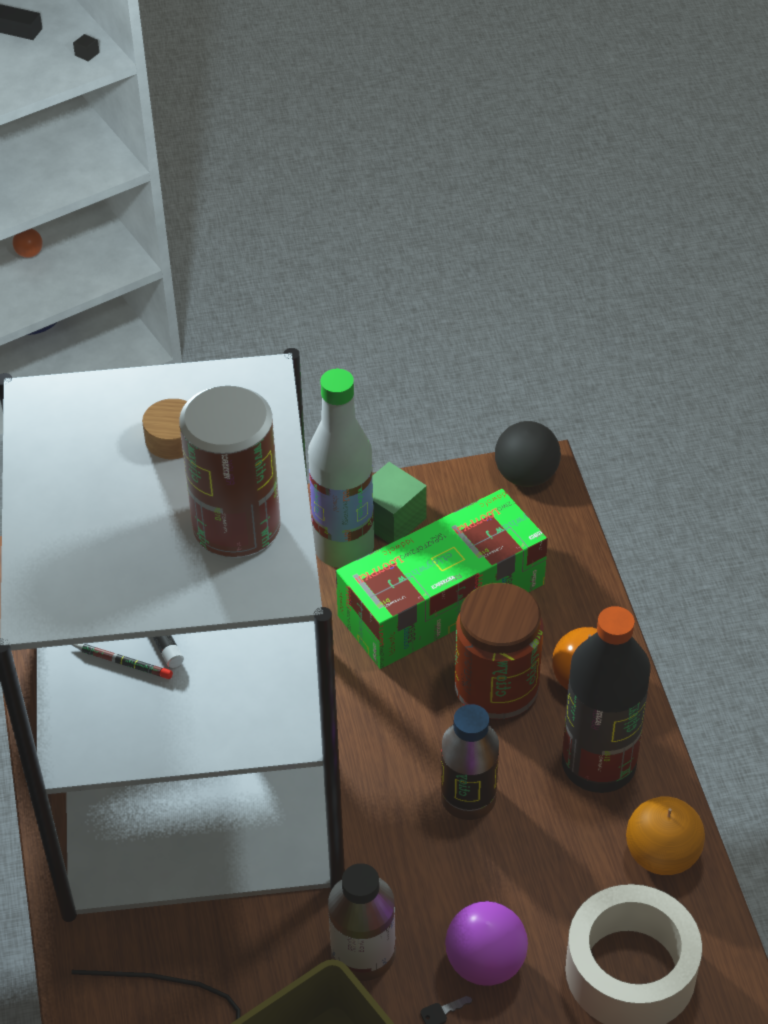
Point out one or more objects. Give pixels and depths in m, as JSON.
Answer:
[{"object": "jar", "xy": [499, 650], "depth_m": 1.782}]

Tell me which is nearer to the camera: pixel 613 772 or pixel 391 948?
pixel 391 948

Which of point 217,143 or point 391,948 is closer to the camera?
point 391,948

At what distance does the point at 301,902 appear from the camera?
1739 millimetres

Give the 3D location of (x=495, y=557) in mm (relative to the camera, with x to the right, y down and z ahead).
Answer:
(105, 43, 1899)

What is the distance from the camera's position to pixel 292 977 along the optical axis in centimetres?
169.2

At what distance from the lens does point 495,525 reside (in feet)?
6.316

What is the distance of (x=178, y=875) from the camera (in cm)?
174.9

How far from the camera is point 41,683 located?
165.5 cm

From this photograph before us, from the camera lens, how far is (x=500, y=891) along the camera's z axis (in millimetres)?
1743

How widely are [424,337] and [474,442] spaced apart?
23.1 cm

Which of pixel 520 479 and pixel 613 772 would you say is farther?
pixel 520 479

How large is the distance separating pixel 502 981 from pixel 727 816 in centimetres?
91.1

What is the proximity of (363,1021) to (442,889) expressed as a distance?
156mm

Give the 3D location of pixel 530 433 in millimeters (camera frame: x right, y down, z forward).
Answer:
(146, -78, 2009)

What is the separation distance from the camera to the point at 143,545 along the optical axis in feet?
4.942

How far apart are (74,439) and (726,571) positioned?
1391 mm

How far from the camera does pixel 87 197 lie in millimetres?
2729
